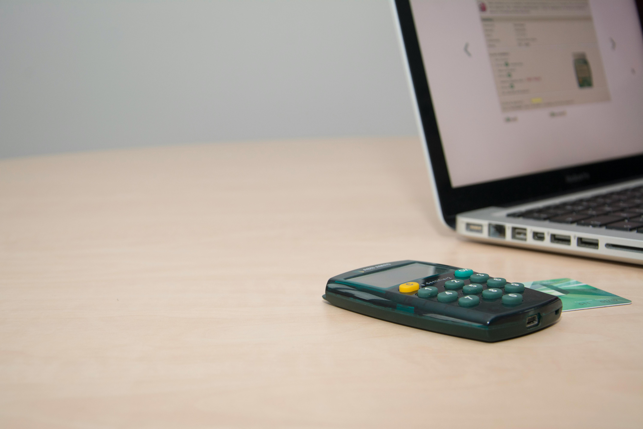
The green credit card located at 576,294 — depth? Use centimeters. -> It's 35.7 cm away.
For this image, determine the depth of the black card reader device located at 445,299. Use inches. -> It's about 12.6 in away.
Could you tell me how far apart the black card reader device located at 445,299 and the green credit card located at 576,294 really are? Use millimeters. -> Just about 72 mm.
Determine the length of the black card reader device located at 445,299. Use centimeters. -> It's 8.9 cm long.
